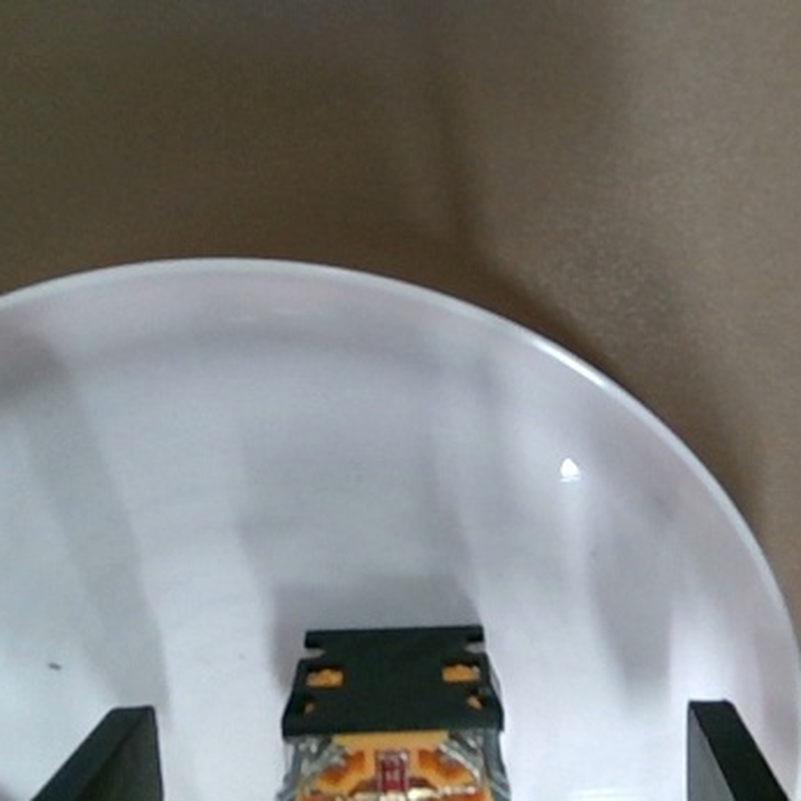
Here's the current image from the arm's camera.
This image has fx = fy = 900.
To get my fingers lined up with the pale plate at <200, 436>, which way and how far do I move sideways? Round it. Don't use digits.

three centimetres to the left

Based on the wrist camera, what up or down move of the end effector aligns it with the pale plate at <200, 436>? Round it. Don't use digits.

five centimetres up

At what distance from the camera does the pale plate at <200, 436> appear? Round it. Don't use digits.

fourteen centimetres

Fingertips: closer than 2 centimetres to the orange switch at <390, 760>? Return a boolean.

false

